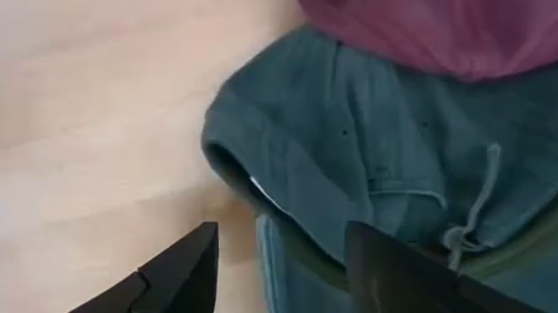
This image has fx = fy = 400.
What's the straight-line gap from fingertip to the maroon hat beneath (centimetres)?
18.0
